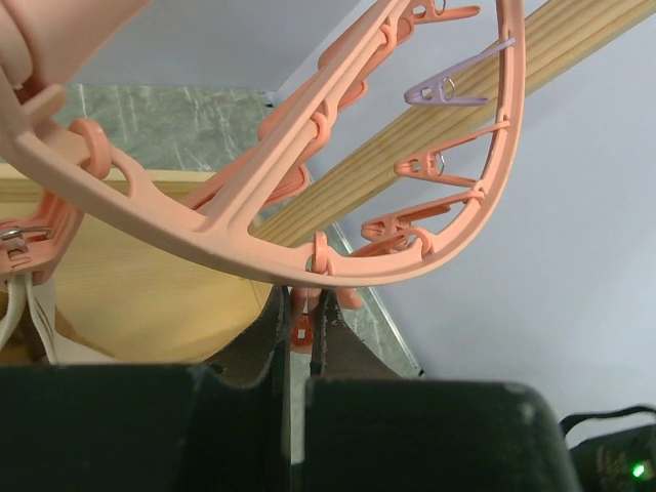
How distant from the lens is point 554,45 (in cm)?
28.1

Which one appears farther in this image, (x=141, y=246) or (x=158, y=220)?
(x=141, y=246)

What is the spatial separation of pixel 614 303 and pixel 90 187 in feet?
2.313

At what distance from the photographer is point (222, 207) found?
10.1 cm

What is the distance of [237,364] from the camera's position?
0.079 metres

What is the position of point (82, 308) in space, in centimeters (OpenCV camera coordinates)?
(-24.5, 6.0, 39.9)

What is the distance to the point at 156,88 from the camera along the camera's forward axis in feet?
1.939

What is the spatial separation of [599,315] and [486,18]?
18.69 inches

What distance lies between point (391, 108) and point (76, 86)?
47.2 centimetres

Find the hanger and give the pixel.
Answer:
(256, 242)

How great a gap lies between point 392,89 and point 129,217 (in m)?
0.674

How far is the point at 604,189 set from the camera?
0.557 meters

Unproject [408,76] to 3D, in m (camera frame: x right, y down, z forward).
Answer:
(0.136, -0.286, 0.664)

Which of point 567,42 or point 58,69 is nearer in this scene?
point 58,69

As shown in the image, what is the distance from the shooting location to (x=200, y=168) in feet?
1.925

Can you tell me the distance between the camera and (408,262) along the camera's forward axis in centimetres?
15.2

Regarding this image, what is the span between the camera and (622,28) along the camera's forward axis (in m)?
0.262
